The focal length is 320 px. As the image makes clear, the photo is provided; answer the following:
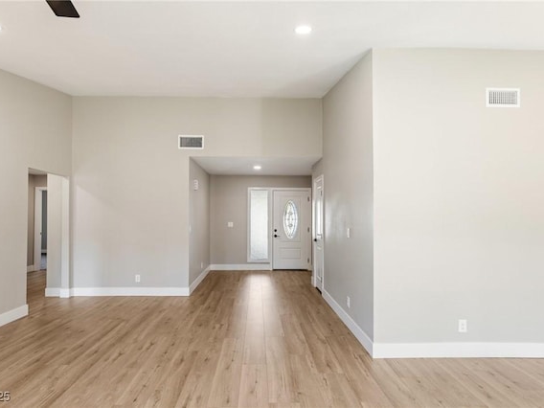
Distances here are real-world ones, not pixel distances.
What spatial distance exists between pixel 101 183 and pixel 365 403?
490 centimetres

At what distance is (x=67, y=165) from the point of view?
16.9 feet

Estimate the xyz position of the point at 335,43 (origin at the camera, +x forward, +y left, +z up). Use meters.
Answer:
(3.33, -0.65, 1.64)

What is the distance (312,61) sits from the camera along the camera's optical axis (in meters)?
3.81

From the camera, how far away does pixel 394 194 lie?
129 inches

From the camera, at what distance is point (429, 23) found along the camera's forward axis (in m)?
2.93

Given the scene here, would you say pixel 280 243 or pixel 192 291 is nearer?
pixel 192 291

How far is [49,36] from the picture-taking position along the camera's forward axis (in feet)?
10.5

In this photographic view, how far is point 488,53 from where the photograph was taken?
337 centimetres

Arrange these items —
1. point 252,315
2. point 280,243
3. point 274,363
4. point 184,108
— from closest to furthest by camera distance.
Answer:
point 274,363 → point 252,315 → point 184,108 → point 280,243

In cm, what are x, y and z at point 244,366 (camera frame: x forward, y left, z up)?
(293, 25, -147)

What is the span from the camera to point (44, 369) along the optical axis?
2828 mm

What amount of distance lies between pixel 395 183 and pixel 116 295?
4.61m

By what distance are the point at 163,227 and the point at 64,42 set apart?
2912mm

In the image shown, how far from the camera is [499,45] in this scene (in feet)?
10.8

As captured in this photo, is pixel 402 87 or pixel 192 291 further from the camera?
pixel 192 291

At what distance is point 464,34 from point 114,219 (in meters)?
5.26

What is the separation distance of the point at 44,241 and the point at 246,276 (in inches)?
277

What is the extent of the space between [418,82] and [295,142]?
2.33 metres

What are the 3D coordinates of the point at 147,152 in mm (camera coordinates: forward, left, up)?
(5326, 2064, 851)

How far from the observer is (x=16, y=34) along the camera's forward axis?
10.3 ft

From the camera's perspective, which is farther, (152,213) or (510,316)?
(152,213)

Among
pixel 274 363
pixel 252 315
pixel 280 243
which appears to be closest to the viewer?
pixel 274 363
